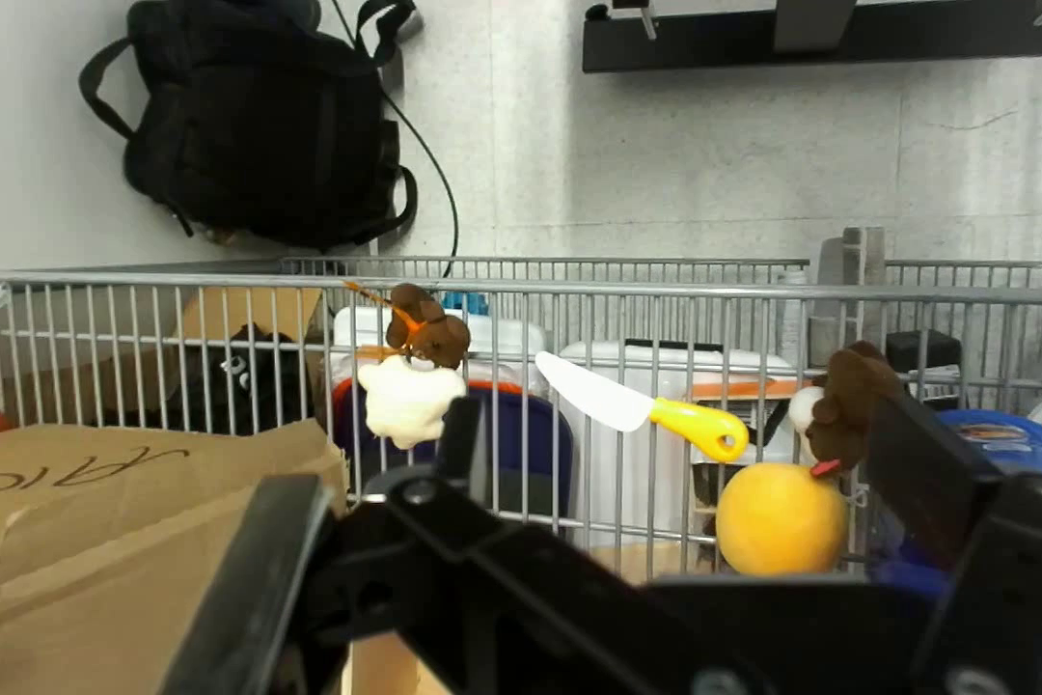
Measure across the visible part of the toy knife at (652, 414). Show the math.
Real span ≈ 12.2 cm
Edges: (546, 379), (745, 445)
Span in the image = √((745 − 546)² + (445 − 379)²) = 210 px
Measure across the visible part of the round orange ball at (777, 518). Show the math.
Real span ≈ 6.4 cm
Edges: (716, 518), (846, 518)
Span in the image = 846 − 716 = 130 px
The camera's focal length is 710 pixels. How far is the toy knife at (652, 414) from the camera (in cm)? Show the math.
Depth = focal length × real span ÷ span in the image = 710 × 12.2 ÷ 210 = 41.2 cm
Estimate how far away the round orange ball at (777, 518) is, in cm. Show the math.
Depth = focal length × real span ÷ span in the image = 710 × 6.4 ÷ 130 = 35.0 cm
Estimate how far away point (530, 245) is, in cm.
116.4
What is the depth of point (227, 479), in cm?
40.3
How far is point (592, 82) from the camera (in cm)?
110.9
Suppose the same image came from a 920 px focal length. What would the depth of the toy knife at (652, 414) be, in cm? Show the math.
Depth = focal length × real span ÷ span in the image = 920 × 12.2 ÷ 210 = 53.4 cm
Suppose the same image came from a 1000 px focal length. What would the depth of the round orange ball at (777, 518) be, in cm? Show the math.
Depth = focal length × real span ÷ span in the image = 1000 × 6.4 ÷ 130 = 49.2 cm
